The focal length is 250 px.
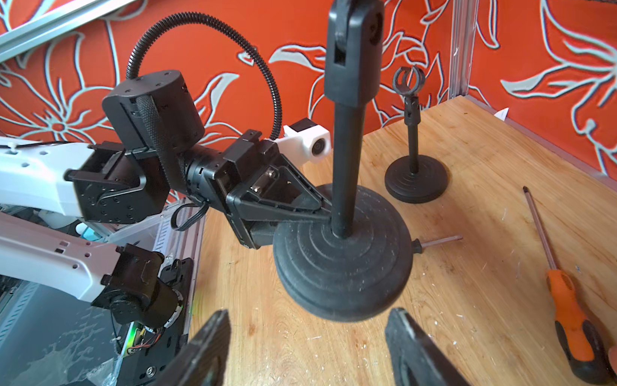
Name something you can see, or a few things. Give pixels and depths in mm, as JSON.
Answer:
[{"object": "short dark pin", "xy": [439, 239], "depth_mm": 415}, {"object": "orange-handled screwdriver", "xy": [567, 296], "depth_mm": 298}]

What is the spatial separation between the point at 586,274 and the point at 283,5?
0.624 meters

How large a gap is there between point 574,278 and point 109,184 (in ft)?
1.804

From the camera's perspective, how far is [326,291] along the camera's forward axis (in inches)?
6.71

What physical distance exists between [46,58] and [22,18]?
61 mm

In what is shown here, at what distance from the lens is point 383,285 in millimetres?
170

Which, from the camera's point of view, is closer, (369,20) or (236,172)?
(369,20)

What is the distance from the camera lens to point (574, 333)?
27.1 centimetres

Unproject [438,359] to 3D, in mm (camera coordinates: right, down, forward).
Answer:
(37, 44, 73)

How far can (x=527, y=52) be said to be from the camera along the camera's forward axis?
463mm

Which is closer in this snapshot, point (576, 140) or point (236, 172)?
point (236, 172)

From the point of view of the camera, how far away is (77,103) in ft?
1.693

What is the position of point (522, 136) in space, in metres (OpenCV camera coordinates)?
(0.426, -0.105, 0.492)

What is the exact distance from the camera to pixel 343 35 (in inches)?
3.74

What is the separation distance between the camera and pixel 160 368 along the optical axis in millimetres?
417

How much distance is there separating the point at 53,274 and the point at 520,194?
0.693m

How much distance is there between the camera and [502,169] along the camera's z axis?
460 mm

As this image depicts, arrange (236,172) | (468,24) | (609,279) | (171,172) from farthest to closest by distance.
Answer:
(468,24) > (609,279) > (171,172) > (236,172)
